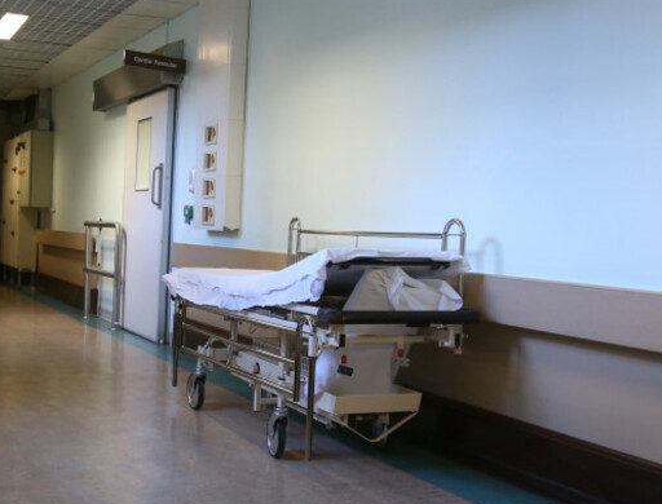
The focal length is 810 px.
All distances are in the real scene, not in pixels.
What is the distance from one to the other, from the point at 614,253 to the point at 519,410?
0.94 metres

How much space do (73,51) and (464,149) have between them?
6594 mm

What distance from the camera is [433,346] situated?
4370mm

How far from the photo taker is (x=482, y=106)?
13.1 ft

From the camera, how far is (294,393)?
12.6ft

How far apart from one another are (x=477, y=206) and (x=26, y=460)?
247cm

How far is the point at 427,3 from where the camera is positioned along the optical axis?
436cm

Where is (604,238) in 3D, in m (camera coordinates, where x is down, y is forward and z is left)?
(-0.06, 3.37, -1.13)

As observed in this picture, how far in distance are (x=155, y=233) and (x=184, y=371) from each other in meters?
1.88

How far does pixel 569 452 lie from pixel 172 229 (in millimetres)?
4920

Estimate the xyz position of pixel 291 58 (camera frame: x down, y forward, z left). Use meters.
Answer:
(-1.35, 5.65, 0.28)

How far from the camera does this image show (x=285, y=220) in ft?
18.6

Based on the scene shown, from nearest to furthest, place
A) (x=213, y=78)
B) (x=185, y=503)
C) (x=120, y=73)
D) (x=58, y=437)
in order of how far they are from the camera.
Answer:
1. (x=185, y=503)
2. (x=58, y=437)
3. (x=213, y=78)
4. (x=120, y=73)

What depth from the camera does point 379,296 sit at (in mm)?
3704

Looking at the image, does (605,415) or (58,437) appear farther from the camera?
(58,437)

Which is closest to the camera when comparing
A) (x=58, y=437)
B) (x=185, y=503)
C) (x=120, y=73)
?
(x=185, y=503)

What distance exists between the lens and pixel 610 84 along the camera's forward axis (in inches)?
132

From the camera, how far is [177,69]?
23.5 feet

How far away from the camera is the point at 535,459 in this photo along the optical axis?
368cm

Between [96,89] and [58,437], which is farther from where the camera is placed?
[96,89]

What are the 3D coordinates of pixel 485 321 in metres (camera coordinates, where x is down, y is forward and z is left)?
(0.33, 3.86, -0.74)

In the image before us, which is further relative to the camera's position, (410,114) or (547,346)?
(410,114)

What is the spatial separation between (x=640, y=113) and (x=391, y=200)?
1597 mm
